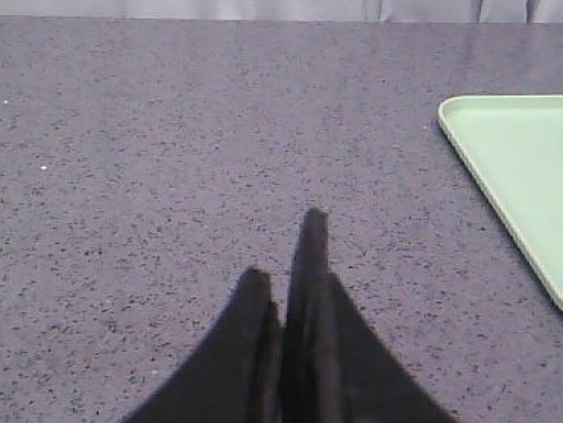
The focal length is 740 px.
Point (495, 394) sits 35.6 cm from the camera.
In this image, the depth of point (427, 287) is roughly 41.6 cm.
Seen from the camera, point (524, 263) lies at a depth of 43.9 cm.
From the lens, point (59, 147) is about 51.9 cm away.
